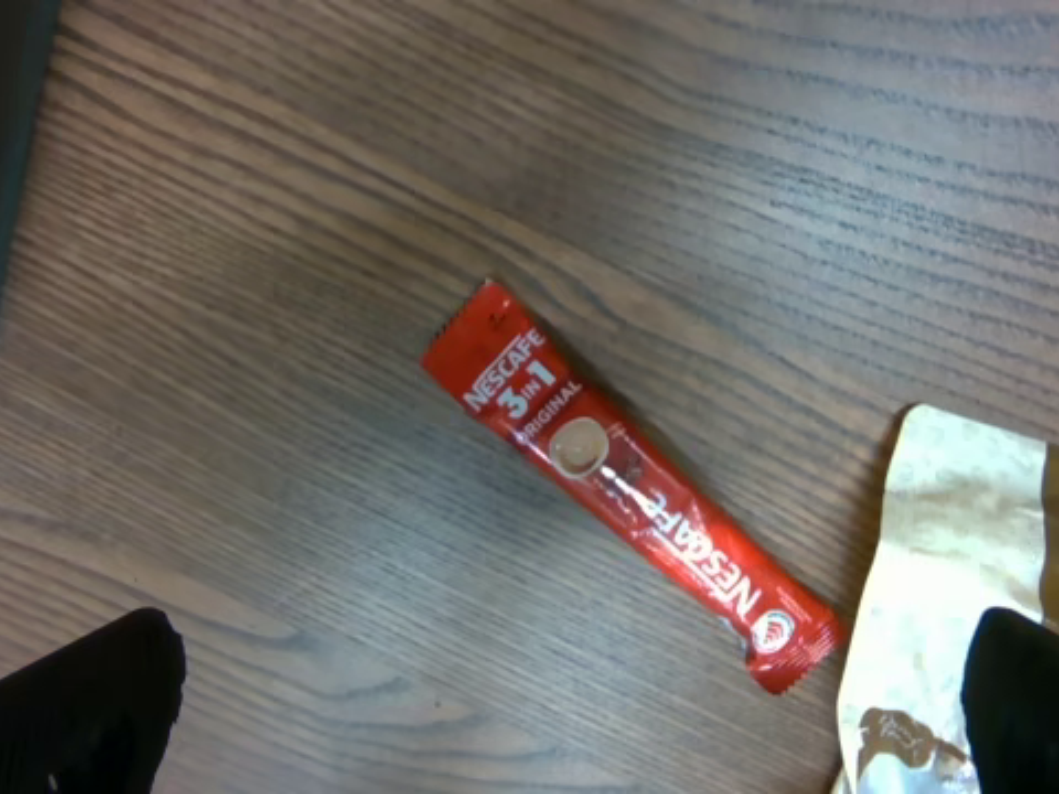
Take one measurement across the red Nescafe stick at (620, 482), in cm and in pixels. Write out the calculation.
Real size ≈ 15.5 cm
Opposite edges: (454, 318), (808, 669)
Size in the image = √((808 - 454)² + (669 - 318)²) = 499 px
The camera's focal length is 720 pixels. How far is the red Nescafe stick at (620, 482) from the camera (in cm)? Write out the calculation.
Distance from the camera = focal length × real size / size in the image = 720 × 15.5 / 499 = 22.4 cm
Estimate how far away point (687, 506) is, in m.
0.215
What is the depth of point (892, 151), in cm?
19.1
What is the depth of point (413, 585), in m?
0.242
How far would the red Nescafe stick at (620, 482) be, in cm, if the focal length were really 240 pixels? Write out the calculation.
Distance from the camera = focal length × real size / size in the image = 240 × 15.5 / 499 = 7.5 cm
